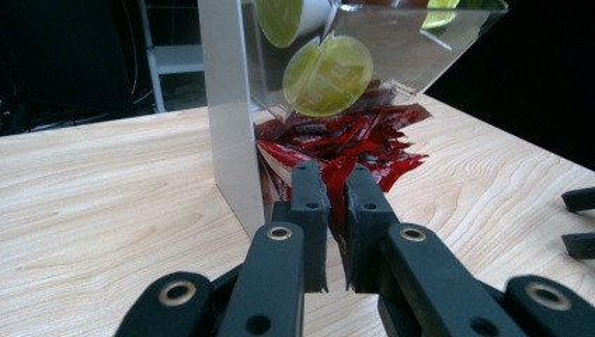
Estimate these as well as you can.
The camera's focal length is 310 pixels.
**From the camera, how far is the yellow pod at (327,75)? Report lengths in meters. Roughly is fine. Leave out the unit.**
0.17

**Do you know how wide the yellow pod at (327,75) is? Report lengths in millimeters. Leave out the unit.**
53

